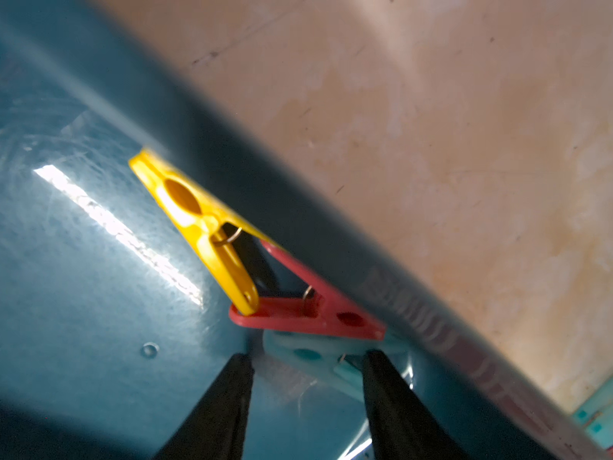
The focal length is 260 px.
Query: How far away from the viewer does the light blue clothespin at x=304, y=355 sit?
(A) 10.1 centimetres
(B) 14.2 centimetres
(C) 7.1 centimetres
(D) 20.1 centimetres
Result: (A) 10.1 centimetres
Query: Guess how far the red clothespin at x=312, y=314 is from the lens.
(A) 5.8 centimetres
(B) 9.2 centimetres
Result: (B) 9.2 centimetres
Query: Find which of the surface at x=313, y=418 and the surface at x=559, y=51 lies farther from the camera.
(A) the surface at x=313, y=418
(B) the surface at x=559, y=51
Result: (A) the surface at x=313, y=418
